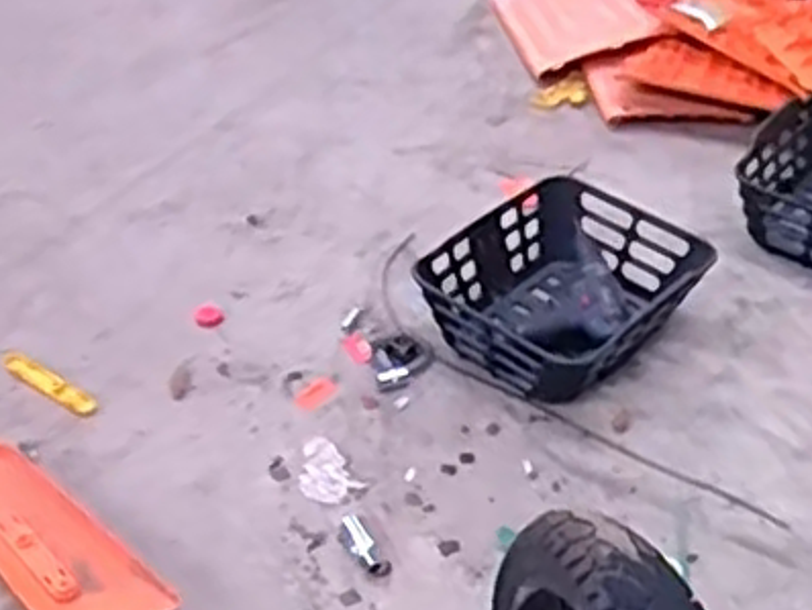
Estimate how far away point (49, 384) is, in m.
1.387
